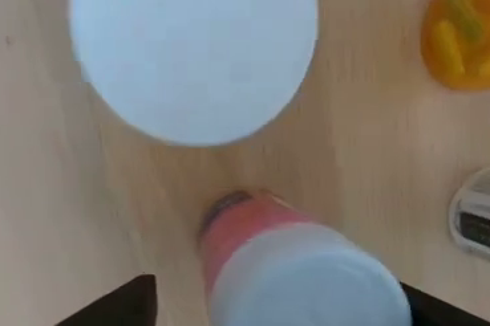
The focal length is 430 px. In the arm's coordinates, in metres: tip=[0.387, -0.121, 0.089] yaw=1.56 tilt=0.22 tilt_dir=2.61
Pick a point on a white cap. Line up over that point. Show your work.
White cap: pixel (311, 306)
Spot straight below the gripper: (268, 289)
Error right in the image ≈ 0.003 m
Error up in the image ≈ 0.005 m (measured in the arm's xy plane; from this camera angle, the point appears below the landing spot)
Image right, in the arm's axes = (cos(yaw), sin(yaw)) = (cos(1.56), sin(1.56)) = (0.011, 1.000)
Image up, in the arm's axes = (-sin(yaw), cos(yaw)) = (-1.000, 0.011)
Move = error right × image right + error up × image up = 0.003 × (0.011, 1.000) + 0.005 × (-1.000, 0.011) = (-0.005, 0.003) m
Target = tip + move = (0.387, -0.121) + (-0.005, 0.003) = (0.382, -0.118) m
Length of the move = √((-0.005)² + 0.003²) = 0.006 m
Lined up before the move (within 0.02 m)? 0.006 < 0.02, so yes
